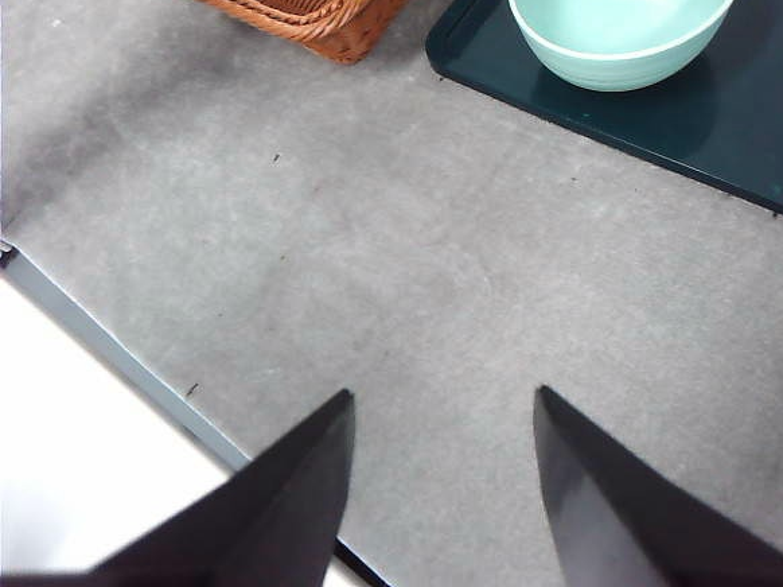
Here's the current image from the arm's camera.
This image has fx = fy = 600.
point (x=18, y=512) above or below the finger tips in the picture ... below
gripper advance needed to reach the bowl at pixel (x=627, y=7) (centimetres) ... 30
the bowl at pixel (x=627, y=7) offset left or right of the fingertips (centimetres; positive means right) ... 11
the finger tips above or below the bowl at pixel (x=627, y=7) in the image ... below
